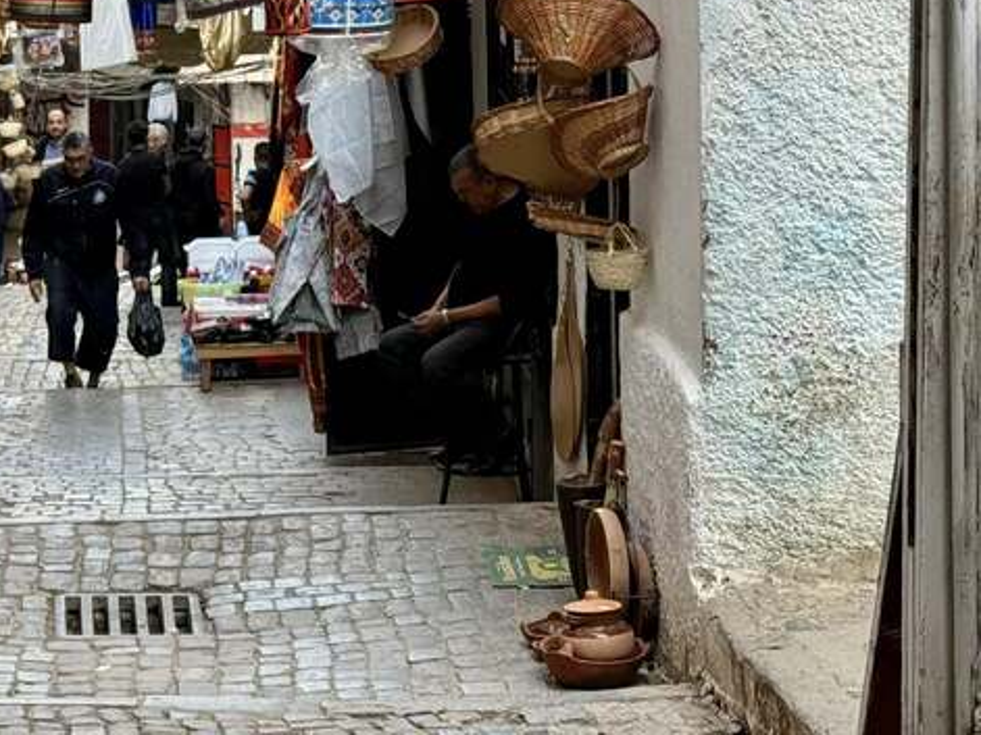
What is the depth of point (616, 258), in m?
8.70
